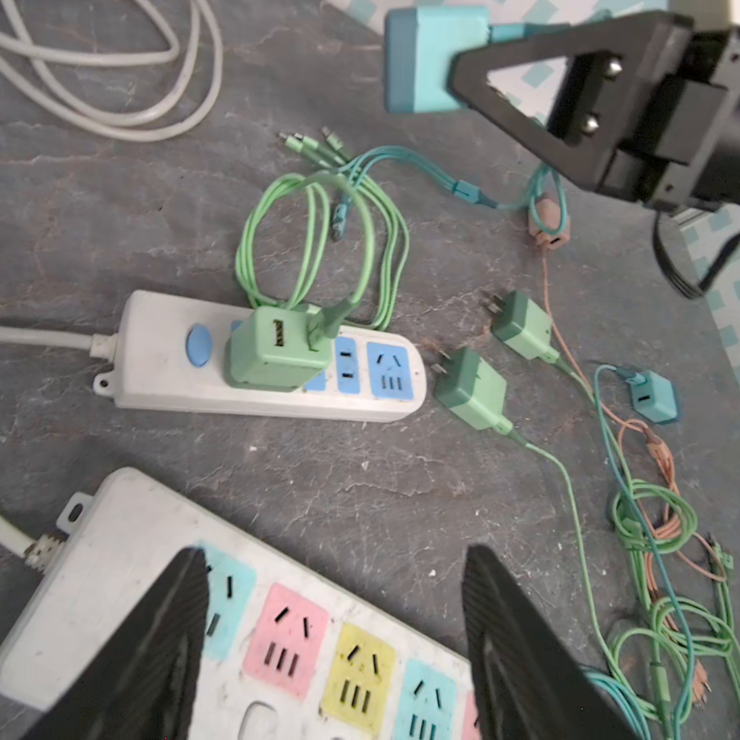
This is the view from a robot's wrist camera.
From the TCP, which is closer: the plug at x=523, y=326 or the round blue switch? the round blue switch
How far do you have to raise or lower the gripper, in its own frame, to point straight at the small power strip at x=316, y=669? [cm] 14.4 cm down
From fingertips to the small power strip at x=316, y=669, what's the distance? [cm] 15.6 cm
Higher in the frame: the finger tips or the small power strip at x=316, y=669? the finger tips
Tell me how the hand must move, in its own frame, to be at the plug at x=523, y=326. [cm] 16.9 cm right, 10.2 cm down and 28.7 cm forward
